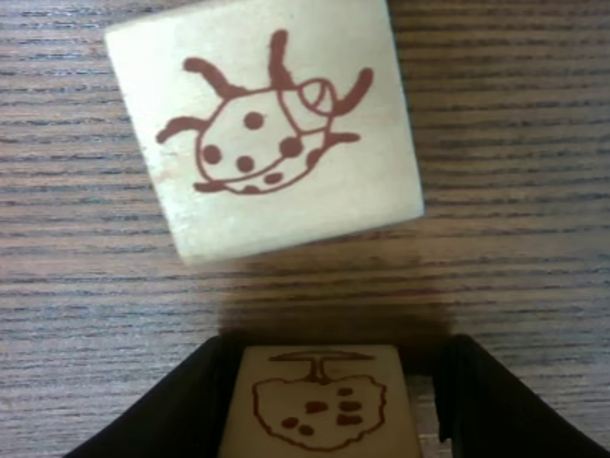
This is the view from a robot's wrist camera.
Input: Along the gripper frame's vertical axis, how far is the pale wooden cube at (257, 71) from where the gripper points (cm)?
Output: Go 6.0 centimeters up.
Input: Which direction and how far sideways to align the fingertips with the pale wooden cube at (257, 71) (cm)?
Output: Roughly 0.8 centimeters to the left.
